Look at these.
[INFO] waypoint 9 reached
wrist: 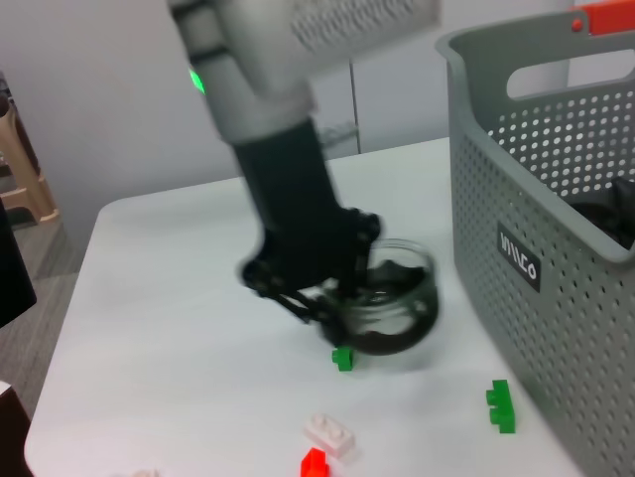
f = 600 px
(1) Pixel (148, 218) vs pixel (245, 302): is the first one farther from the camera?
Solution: yes
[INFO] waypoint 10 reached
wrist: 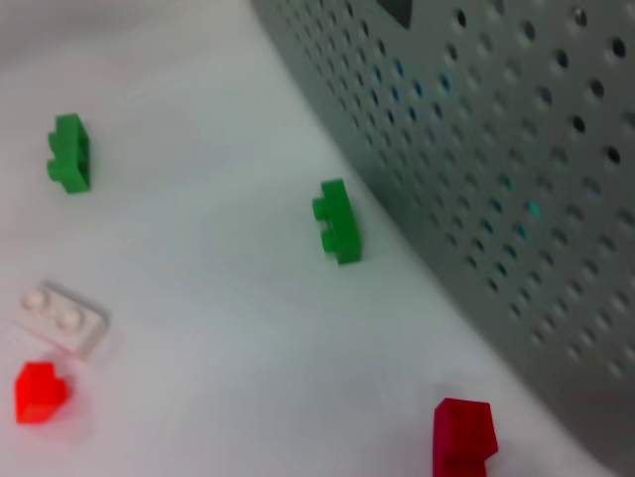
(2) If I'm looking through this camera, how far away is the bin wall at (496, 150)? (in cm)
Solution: ~15.5 centimeters
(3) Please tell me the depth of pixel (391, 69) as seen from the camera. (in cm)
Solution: ~18.2 centimeters
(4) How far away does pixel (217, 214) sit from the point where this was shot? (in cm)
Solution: ~25.1 centimeters
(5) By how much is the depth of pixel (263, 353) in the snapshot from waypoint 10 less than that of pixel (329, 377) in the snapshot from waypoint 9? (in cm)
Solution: 21.5 centimeters
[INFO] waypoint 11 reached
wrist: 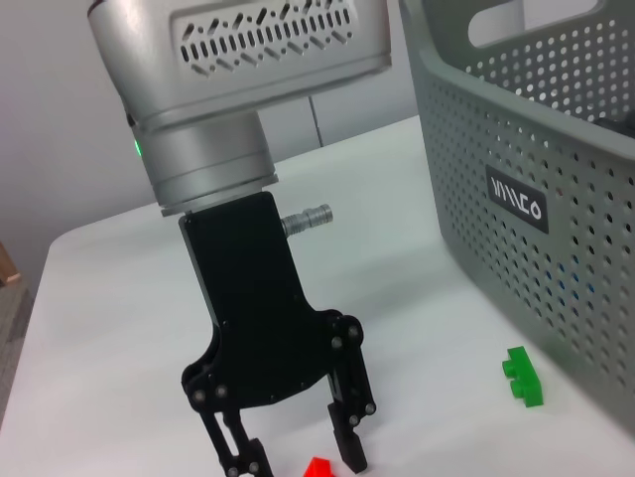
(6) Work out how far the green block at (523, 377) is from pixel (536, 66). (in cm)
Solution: ~25.7 centimeters
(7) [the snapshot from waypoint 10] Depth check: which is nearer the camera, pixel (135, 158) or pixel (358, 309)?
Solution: pixel (358, 309)
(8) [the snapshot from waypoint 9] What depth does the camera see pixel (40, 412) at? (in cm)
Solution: ~44.3 centimeters
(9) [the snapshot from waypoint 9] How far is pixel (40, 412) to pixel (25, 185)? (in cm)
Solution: ~204.8 centimeters
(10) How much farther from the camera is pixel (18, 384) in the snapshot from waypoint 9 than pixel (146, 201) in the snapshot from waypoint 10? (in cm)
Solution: 134.6 centimeters
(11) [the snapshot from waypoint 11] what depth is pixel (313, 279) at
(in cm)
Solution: ~47.3 centimeters
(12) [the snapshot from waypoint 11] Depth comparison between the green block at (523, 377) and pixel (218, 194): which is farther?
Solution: the green block at (523, 377)
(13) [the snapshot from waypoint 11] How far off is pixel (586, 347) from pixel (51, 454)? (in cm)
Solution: ~31.9 centimeters
